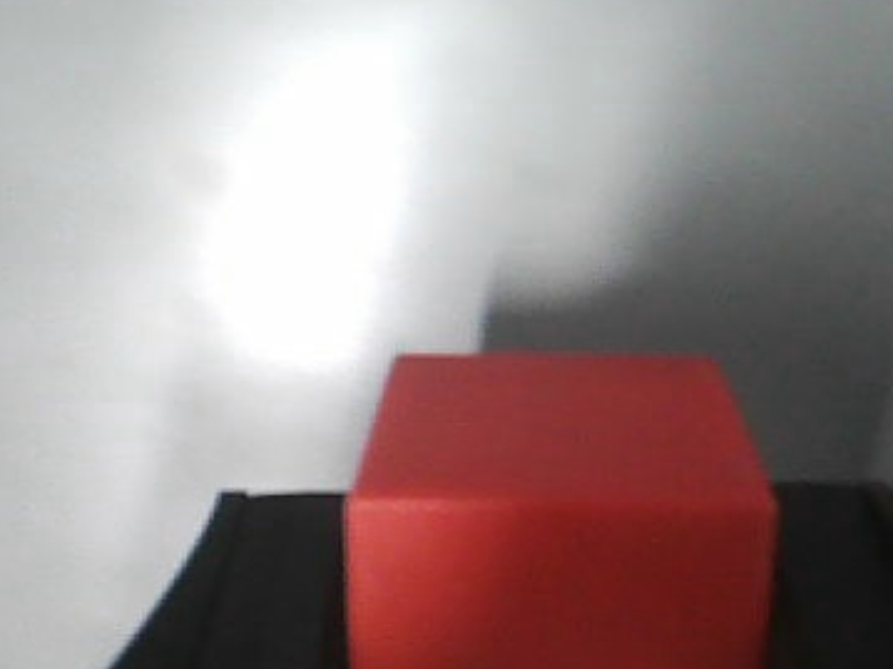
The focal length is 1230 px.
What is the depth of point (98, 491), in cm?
18.8
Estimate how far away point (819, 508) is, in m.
0.109
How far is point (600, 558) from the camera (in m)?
0.100
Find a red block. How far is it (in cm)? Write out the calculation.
Position in the image: (560, 513)
Opposite edges: (349, 606), (767, 606)
Span in pixels = 767 − 349 = 418 px
True span ≈ 3.4 cm
Depth = focal length × true span / span in pixels = 1230 × 3.4 / 418 = 10.0 cm
